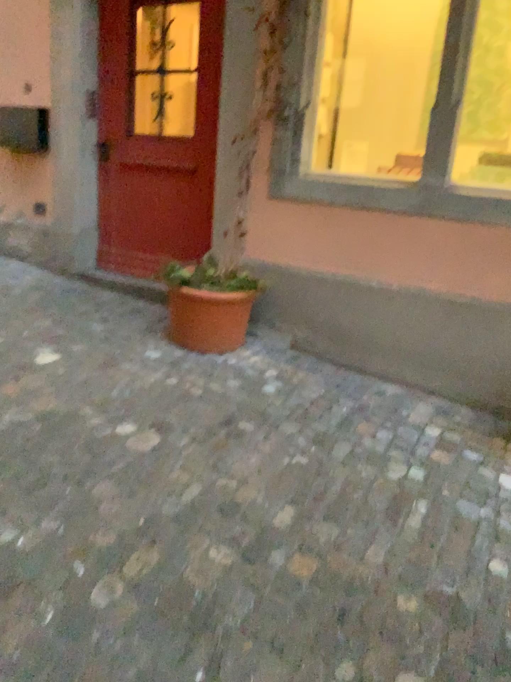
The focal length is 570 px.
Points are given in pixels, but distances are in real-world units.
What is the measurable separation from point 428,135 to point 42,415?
2230 millimetres

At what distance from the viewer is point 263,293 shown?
11.0 feet

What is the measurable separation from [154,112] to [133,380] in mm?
2979

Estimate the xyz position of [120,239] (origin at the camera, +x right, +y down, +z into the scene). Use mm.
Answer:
(-969, -674, 4094)

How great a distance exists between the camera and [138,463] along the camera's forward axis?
2.06m

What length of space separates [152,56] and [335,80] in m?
1.73

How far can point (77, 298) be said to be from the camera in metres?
3.73

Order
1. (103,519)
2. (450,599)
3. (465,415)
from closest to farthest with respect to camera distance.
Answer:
(450,599) → (103,519) → (465,415)

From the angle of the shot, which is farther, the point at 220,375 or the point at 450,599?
the point at 220,375

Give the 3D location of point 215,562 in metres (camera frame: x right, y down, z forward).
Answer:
(-0.11, 0.66, 1.65)

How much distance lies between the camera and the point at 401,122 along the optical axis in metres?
3.61

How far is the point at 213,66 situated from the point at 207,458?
241cm

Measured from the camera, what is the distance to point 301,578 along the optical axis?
1.64 m

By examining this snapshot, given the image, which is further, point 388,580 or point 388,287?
point 388,287

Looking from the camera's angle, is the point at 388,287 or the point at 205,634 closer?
the point at 205,634

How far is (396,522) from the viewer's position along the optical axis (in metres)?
1.95

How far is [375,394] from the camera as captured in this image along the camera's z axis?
9.59 feet

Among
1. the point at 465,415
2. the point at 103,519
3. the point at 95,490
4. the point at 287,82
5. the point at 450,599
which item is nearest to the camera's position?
the point at 450,599

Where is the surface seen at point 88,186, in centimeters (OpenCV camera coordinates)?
(-117, -103, 400)

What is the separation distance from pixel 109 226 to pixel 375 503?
114 inches

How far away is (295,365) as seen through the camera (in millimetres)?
3172

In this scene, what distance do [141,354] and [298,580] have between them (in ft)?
5.45

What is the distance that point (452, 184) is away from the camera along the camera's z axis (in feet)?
9.54
